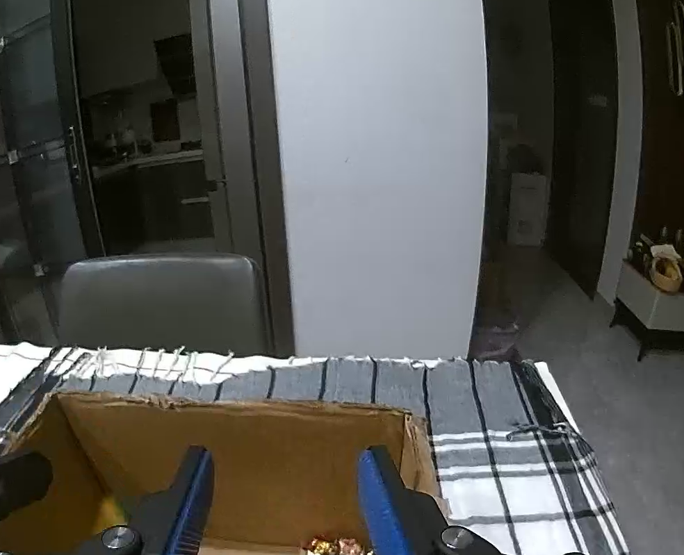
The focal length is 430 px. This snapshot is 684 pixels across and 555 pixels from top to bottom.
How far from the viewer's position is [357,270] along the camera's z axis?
4.396 ft

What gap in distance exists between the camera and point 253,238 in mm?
1433

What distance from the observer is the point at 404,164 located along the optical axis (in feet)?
3.951

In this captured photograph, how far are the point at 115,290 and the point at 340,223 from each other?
779 mm

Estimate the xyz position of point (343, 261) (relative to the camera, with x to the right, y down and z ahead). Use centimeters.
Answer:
(0.4, -5.0, 133.1)

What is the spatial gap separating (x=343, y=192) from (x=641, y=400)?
1.549m

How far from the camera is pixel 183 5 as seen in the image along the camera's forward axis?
2772 millimetres

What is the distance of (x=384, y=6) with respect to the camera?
1.023 m

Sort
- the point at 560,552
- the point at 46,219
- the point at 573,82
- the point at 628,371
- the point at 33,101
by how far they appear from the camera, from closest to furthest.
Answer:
the point at 560,552 < the point at 33,101 < the point at 46,219 < the point at 628,371 < the point at 573,82

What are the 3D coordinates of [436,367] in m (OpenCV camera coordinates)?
(0.121, 0.110, 0.525)

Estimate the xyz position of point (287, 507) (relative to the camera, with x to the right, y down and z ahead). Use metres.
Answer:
(-0.034, 0.155, 0.259)

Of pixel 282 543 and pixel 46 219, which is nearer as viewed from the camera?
pixel 282 543

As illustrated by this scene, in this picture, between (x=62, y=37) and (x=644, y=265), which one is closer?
(x=62, y=37)

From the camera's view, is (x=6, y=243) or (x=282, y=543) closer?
(x=282, y=543)

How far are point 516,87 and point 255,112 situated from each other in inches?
105.31

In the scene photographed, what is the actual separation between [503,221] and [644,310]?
1.641 meters

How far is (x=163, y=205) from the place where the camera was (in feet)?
10.766

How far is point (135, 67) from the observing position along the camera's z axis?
300.3 cm

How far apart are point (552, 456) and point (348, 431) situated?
0.902 feet

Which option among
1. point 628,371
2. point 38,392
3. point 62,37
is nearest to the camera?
point 38,392

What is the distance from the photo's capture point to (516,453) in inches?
14.99

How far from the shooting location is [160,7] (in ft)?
9.083

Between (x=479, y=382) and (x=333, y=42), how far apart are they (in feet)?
3.257
